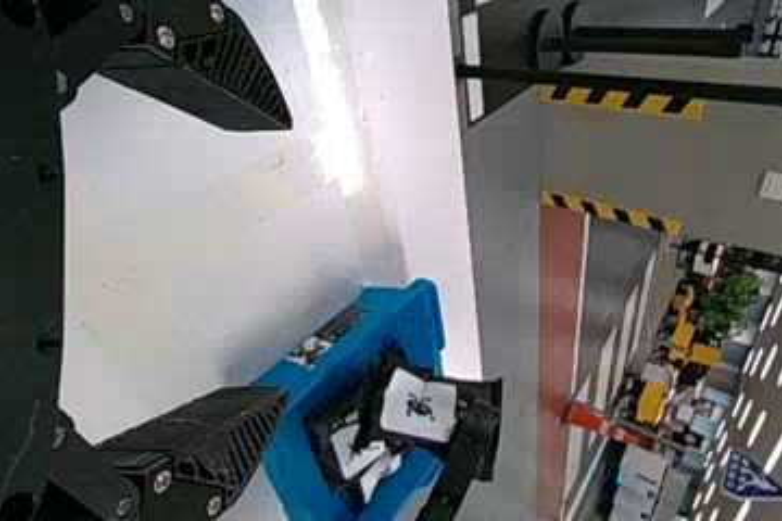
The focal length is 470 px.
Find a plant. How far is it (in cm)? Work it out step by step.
Pixel: (724, 302)
Edges: (700, 330), (759, 283)
Span in the image = sqrt((759 - 700)^2 + (330 - 283)^2) = 75 px
Physical span ≈ 146.6 cm
Depth = focal length * physical span / span in the image = 470 * 146.6 / 75 = 918.7 cm
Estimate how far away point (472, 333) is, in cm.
80.1
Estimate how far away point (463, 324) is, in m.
0.76
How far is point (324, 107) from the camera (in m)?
0.42
